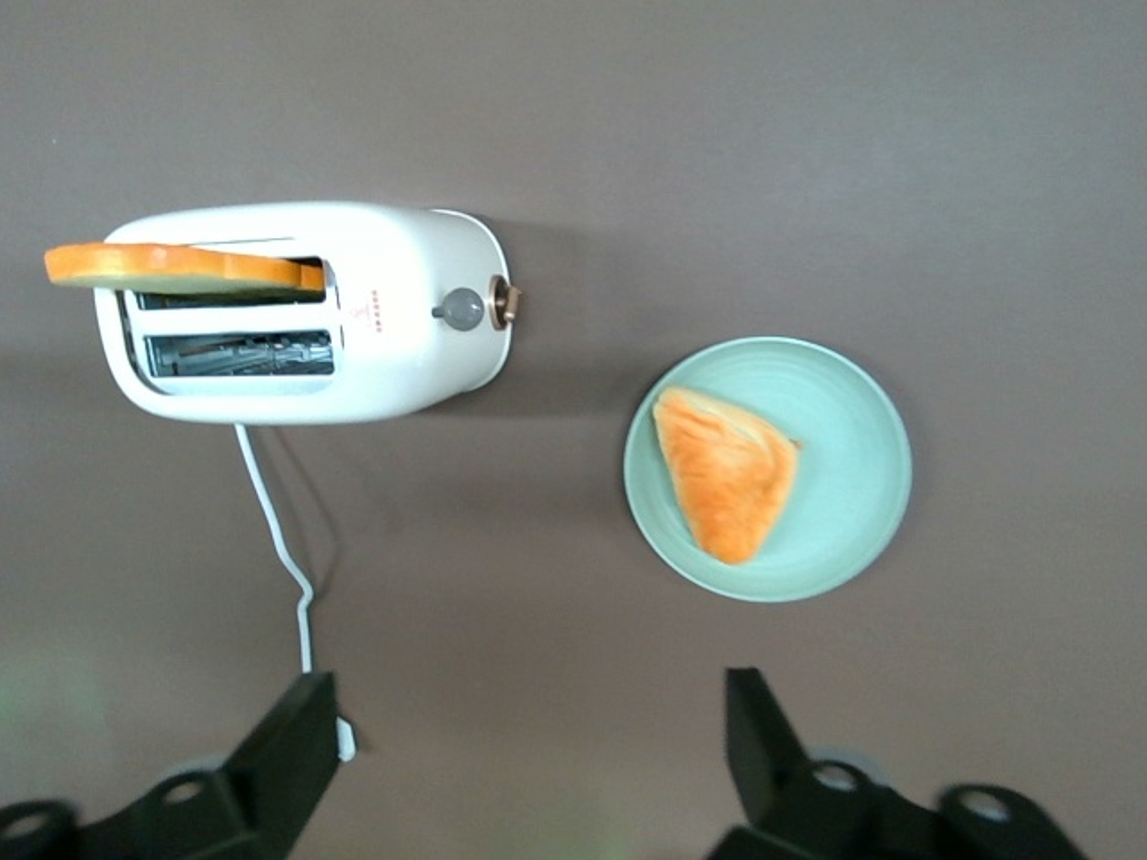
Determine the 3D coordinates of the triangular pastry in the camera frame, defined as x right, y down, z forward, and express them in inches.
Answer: [4.0, 1.2, 18.8]
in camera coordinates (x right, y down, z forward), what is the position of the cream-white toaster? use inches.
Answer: [-4.1, -1.4, 15.4]
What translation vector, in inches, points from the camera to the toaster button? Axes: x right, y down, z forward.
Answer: [-2.7, -2.7, 15.3]
